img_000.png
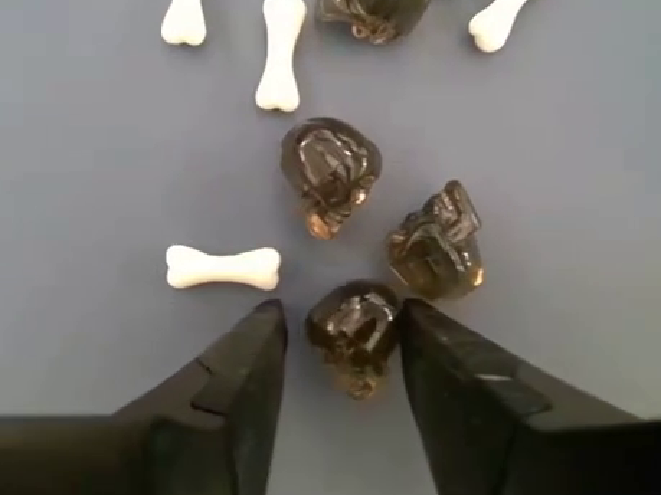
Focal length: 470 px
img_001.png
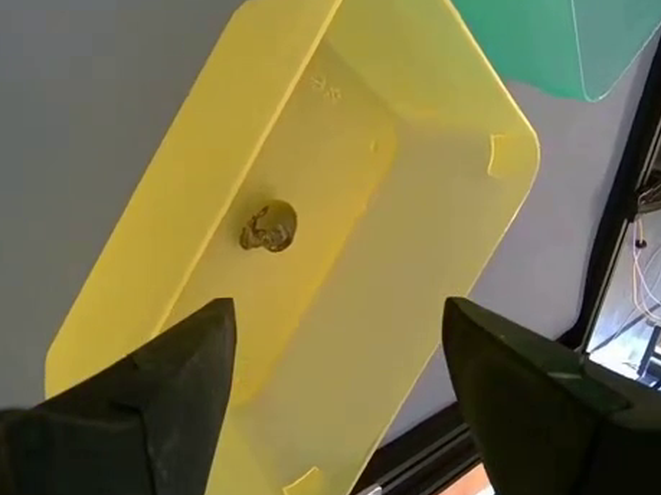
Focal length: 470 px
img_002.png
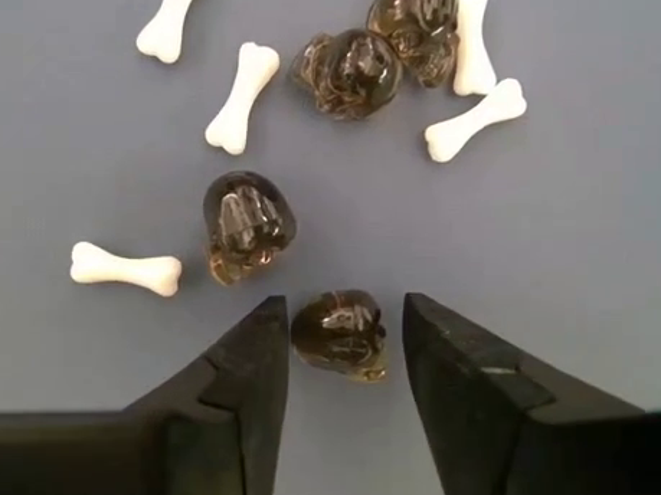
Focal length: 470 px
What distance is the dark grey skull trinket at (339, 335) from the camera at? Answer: 103 mm
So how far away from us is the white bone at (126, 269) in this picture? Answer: 104 mm
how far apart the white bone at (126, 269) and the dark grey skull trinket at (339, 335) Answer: 50 mm
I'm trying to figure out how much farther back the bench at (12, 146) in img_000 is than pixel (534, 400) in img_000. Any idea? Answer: 32 mm
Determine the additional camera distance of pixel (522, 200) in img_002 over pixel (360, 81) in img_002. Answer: 21 mm
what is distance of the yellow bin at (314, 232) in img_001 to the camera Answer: 221 mm
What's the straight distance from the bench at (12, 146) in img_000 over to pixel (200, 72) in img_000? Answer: 44 mm
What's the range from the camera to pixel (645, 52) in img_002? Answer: 117 mm
